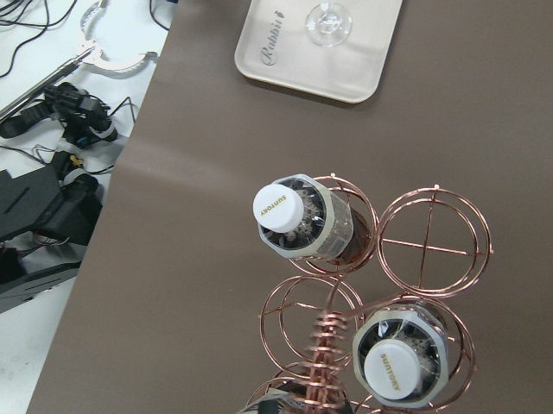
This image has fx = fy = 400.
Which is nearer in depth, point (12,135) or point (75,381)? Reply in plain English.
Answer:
point (75,381)
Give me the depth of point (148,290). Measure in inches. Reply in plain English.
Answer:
I'd estimate 24.2 inches.
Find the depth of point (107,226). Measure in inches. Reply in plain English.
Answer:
The depth is 24.9 inches.
